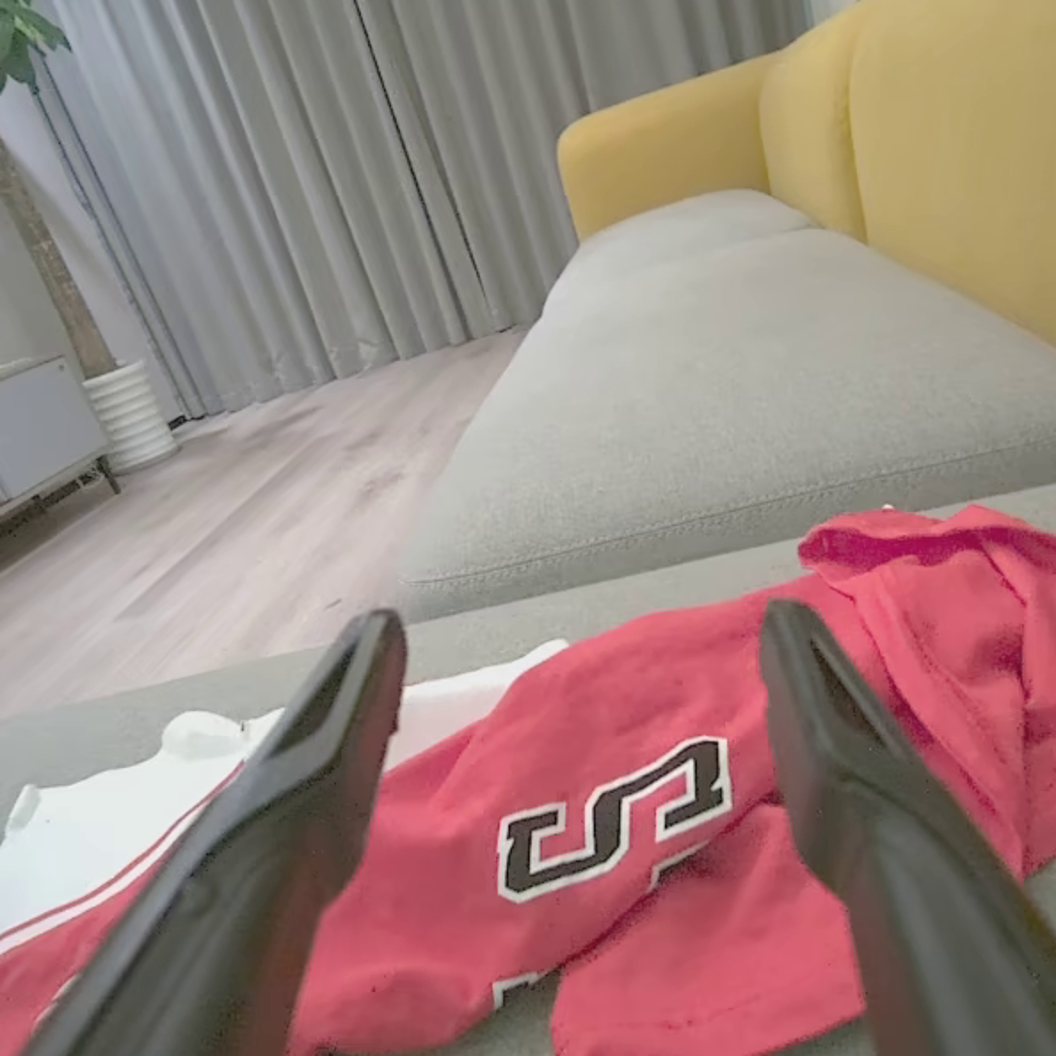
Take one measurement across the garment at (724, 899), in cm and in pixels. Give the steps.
Real size ≈ 12.1 cm
Endpoints: (597, 638), (794, 1042)
Size in pixels = √((794 - 597)² + (1042 - 638)²) = 449 px
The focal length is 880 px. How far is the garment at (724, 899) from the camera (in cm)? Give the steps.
Depth = focal length · real size / size in pixels = 880 · 12.1 / 449 = 23.7 cm
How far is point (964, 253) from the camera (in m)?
0.938
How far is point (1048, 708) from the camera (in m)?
0.242
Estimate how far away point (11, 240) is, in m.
3.142
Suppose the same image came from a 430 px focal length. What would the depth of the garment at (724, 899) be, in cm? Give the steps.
Depth = focal length · real size / size in pixels = 430 · 12.1 / 449 = 11.6 cm
